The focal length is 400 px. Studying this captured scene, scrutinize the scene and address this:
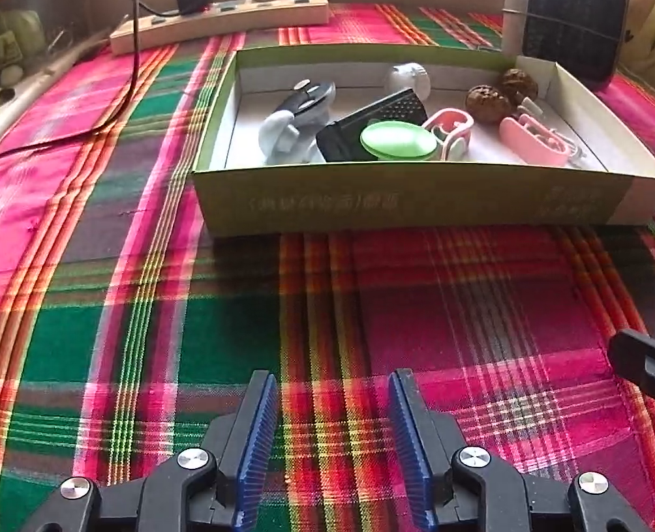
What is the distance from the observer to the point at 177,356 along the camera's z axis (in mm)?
134

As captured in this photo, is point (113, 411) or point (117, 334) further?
point (117, 334)

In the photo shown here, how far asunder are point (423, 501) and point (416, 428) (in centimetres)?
2.1

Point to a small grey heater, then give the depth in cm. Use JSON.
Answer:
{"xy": [566, 12], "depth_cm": 24.3}

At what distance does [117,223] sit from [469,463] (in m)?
0.18

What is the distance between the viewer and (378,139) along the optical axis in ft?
0.53

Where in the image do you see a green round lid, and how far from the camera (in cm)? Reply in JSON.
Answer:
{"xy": [396, 141], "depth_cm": 15.9}

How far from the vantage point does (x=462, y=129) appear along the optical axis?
19.4 cm

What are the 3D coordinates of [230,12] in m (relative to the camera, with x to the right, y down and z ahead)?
(-0.104, -0.274, 0.364)

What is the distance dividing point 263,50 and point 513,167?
177 mm

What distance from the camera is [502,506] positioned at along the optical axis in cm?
5.9

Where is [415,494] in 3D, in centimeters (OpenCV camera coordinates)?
(1.9, 4.8, 7.4)

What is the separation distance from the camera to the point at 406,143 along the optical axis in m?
0.16

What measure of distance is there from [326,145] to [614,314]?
152 millimetres

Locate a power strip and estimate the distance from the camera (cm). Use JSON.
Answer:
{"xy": [220, 22], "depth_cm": 36.9}

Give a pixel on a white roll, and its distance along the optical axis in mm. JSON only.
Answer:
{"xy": [406, 77], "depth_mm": 226}

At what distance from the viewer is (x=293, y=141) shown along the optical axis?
193 millimetres

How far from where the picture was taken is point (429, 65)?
24.7 centimetres

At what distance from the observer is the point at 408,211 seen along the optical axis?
6.41 inches

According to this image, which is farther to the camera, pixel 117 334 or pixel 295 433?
pixel 117 334

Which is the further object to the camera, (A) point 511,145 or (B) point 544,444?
(A) point 511,145

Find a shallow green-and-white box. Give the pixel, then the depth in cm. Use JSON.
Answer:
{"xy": [416, 205], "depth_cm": 16.0}
